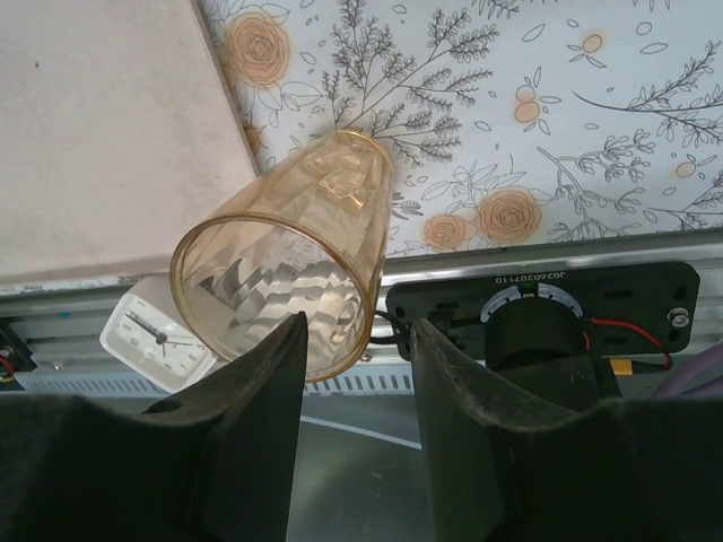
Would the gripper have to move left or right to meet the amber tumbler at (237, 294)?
Left
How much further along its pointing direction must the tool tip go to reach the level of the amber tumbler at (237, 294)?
About 3.0 cm
